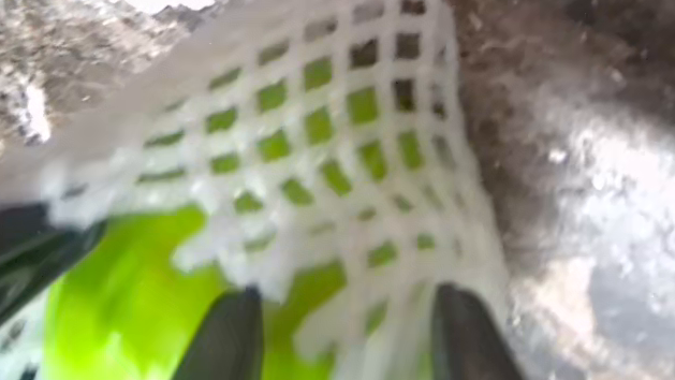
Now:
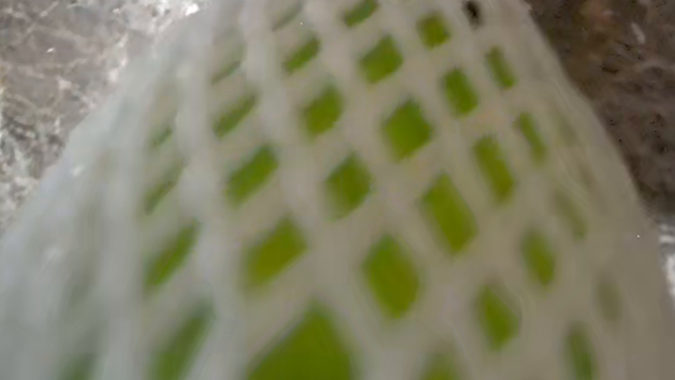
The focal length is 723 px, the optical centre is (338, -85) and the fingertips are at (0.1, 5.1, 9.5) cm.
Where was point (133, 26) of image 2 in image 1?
[136, 71]
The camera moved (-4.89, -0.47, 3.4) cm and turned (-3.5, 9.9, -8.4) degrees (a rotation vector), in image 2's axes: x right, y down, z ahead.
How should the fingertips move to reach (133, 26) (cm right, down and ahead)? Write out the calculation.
Match in image 1: (136, 71)
Lens distortion: small
Without the rotation = (136, 71) rotated by (3.5, -9.9, 8.4) degrees = (-23, -8)
Parallax in x = -23 - 133 = -156 px
Pixels from centre = -23 - 338 = -361 px
Depth = (focal length * move right - pixels from centre * move ahead) / parallax = (723 * (-4.89) - (-361) * 3.4) / (-156) = (-3535.47 - (-1227.4)) / (-156) = -2308.07 / (-156) = 14.8 cm
Right of the camera: about -4.2 cm
Down from the camera: about 2.1 cm
From the fingertips = (right, down, depth) - fingertips = (-4.2, 2.1, 14.8) - (0.1, 5.1, 9.5) = (-4.3, -3.0, 5.3) cm
Between the fingers? no
